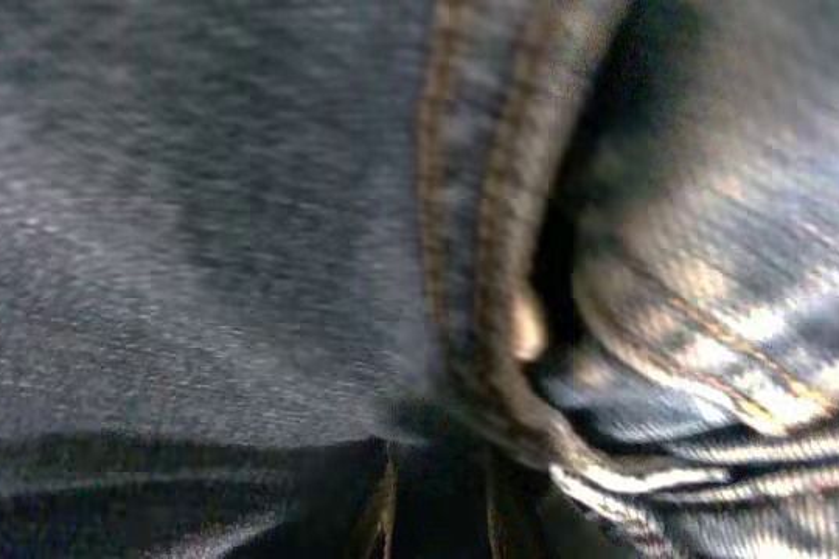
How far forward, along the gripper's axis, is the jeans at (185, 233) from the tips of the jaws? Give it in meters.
About 0.008 meters
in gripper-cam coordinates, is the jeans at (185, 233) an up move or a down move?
Up
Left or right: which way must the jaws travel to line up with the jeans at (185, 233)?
Left
